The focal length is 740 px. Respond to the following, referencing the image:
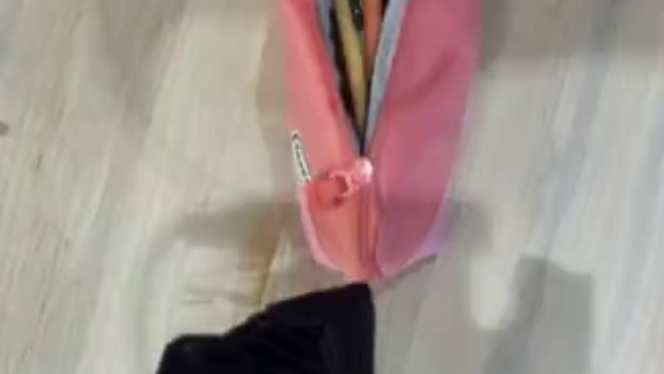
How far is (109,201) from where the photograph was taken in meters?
0.440

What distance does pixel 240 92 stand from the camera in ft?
1.464

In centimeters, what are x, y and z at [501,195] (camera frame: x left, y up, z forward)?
(-10.1, -0.5, 43.7)

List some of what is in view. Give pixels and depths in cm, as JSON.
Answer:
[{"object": "bag", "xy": [387, 80], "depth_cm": 35.5}]

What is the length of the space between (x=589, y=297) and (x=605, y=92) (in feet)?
0.401

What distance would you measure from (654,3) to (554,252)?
16.2 centimetres

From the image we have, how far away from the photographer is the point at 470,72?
397 millimetres

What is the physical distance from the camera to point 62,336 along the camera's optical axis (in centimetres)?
43.2

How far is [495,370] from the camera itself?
1.392ft

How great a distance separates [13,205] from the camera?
0.441m

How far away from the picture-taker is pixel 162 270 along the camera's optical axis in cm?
43.5

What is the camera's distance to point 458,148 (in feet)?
1.443

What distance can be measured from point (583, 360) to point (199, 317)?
22.6cm

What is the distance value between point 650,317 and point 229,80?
285mm

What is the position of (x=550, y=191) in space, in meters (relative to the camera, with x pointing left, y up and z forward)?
(-0.130, -0.003, 0.436)

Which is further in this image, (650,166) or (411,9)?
(650,166)

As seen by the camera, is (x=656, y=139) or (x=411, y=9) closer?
(x=411, y=9)
